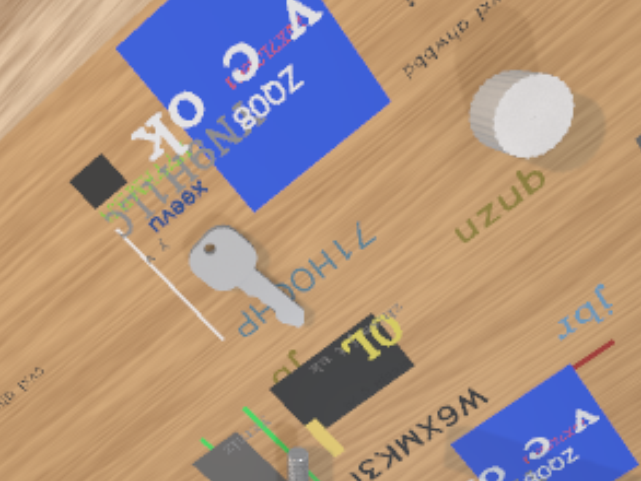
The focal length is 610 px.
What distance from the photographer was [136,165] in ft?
0.597

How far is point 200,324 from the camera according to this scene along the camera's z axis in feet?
0.671

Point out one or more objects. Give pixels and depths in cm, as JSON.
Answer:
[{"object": "cap", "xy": [521, 112], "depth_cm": 19.0}, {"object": "key", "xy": [239, 272], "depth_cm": 19.8}]

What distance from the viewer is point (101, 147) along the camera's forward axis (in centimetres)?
17.8

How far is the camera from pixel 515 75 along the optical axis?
0.634 feet

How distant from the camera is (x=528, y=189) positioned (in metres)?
0.217

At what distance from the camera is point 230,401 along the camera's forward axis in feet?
0.713

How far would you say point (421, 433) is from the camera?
0.242 meters

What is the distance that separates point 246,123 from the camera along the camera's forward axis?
18.6cm
